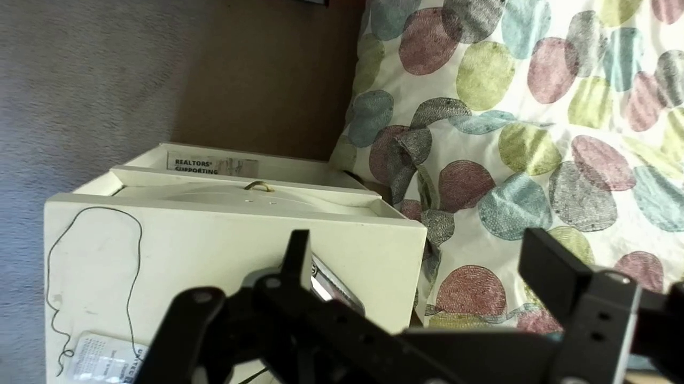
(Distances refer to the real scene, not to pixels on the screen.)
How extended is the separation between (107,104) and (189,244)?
802 millimetres

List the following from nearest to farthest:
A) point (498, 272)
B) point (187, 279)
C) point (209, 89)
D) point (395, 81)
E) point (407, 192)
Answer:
point (187, 279), point (498, 272), point (407, 192), point (395, 81), point (209, 89)

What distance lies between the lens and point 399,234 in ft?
1.76

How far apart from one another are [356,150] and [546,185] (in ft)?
1.44

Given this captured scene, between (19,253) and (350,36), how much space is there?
112.5 cm

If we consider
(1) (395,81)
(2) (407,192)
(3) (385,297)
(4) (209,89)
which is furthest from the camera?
(4) (209,89)

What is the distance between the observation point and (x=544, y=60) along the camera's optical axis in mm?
852

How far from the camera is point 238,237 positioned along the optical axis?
48.2 centimetres

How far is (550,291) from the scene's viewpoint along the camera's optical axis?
137mm

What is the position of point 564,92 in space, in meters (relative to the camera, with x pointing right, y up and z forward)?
(0.488, 0.228, 0.873)

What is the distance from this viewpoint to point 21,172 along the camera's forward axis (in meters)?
1.04

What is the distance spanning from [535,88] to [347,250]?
612mm

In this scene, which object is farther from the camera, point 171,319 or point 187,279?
point 187,279

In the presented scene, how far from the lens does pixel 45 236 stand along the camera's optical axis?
43.0 centimetres

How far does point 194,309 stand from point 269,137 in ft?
3.67

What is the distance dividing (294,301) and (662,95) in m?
1.16

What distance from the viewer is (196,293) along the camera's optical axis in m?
0.11

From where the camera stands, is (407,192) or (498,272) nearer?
(498,272)

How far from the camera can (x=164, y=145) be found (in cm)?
100.2

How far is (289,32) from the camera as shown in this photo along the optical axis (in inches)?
45.03

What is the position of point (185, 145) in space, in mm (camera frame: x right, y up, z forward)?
(-416, 128, 1027)

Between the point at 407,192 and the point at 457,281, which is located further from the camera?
the point at 407,192

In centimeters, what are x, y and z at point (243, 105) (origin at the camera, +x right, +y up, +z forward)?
(-29.7, 26.1, 115.0)
